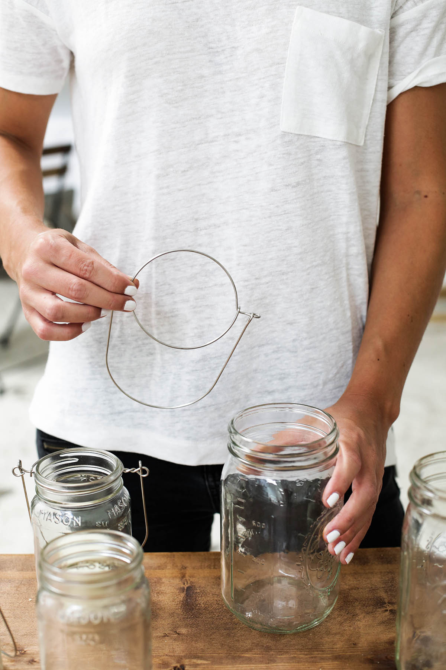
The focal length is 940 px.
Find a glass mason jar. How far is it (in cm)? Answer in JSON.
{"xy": [277, 518], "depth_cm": 73.3}
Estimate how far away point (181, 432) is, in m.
0.918
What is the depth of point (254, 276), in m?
0.890
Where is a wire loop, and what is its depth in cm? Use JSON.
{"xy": [184, 348], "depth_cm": 87.8}
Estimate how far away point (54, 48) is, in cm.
90.8
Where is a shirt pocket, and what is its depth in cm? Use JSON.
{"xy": [329, 77], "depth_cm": 87.7}
